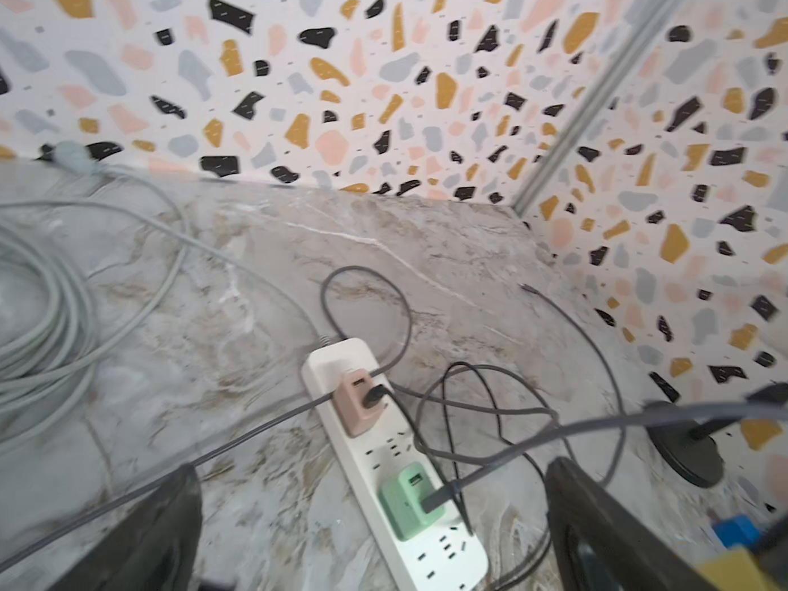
the depth at the power strip at (441, 561)? 0.308 m
From the wrist cam's point of view, where is the power strip at (441, 561) relative to the gripper's aim, horizontally and vertically? right by 0.056 m / down by 0.251 m
